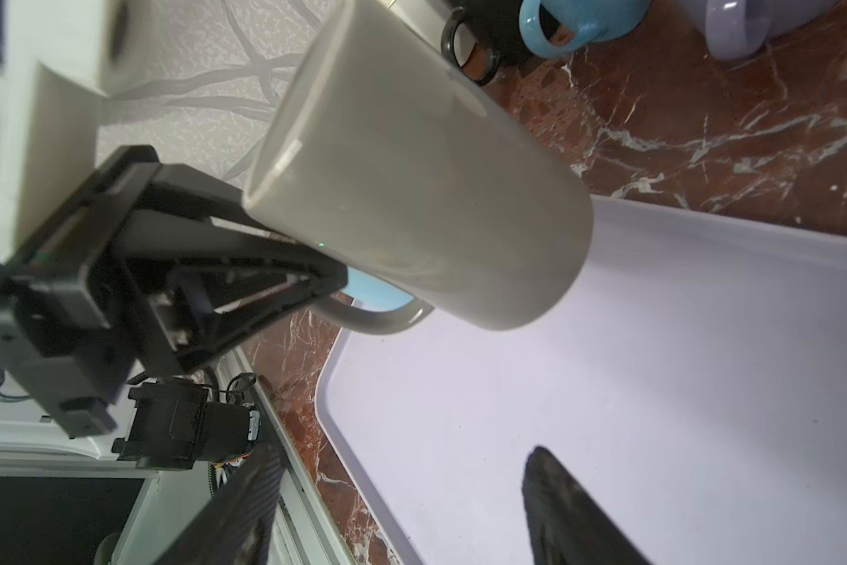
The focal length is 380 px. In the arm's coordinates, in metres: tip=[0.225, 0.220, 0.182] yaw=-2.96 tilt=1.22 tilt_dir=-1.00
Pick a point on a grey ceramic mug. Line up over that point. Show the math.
Grey ceramic mug: pixel (424, 171)
Going straight down, the gripper lands at: (632, 485)
Error right in the picture ≈ 0.027 m, ignoring height (the point only appears left of the landing spot because of the viewpoint)
Error up in the picture ≈ 0.067 m
Picture right, in the arm's axes = (cos(yaw), sin(yaw)) = (cos(-2.96), sin(-2.96)) = (-0.984, -0.181)
Picture up, in the arm's axes = (-sin(yaw), cos(yaw)) = (0.181, -0.984)
Move = error right · picture right + error up · picture up = 0.027 · (-0.984, -0.181) + 0.067 · (0.181, -0.984) = (-0.014, -0.071) m
Target = tip + move = (0.225, 0.220) + (-0.014, -0.071) = (0.211, 0.149) m
Length of the move = √((-0.014)² + (-0.071)²) = 0.072 m
Already lined up (within 0.02 m)? 0.072 ≥ 0.02, so no
